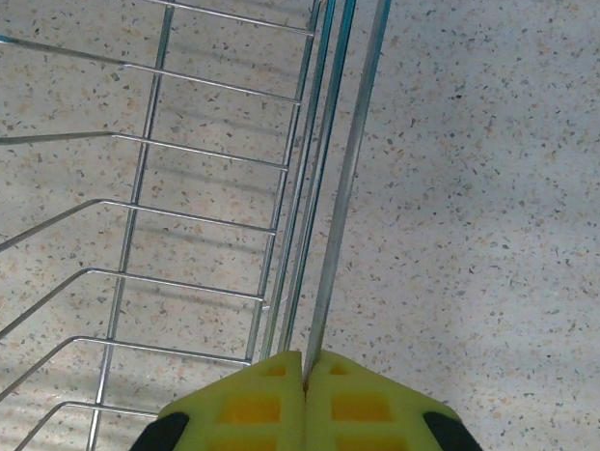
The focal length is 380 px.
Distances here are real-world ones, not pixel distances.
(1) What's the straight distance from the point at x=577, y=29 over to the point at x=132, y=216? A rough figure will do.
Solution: 251mm
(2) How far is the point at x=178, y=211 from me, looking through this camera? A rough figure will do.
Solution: 192mm
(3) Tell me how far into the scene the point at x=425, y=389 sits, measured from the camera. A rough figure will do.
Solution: 198mm
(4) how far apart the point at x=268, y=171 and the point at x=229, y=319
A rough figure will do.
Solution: 78mm
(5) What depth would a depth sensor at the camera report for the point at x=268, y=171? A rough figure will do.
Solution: 194mm
